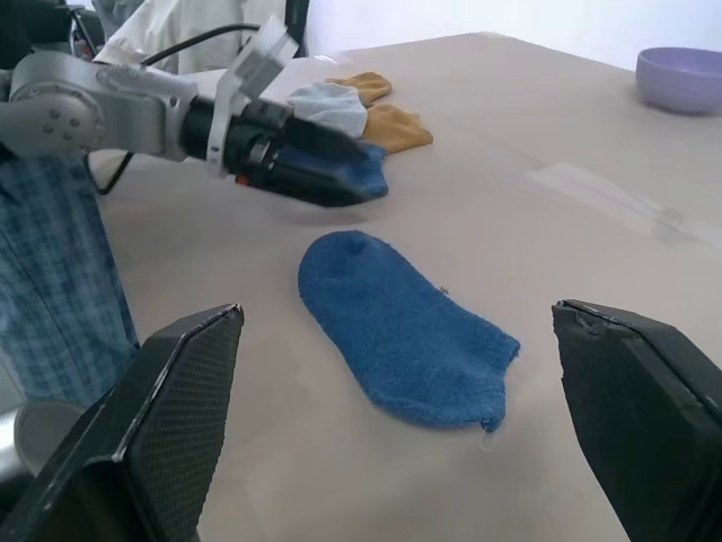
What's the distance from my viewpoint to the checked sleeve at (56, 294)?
67 cm

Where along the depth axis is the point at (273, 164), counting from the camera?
31 cm

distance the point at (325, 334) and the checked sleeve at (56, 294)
61 cm

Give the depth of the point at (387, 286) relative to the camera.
27 cm

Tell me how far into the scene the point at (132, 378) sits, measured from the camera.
7 cm

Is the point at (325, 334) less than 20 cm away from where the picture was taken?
No

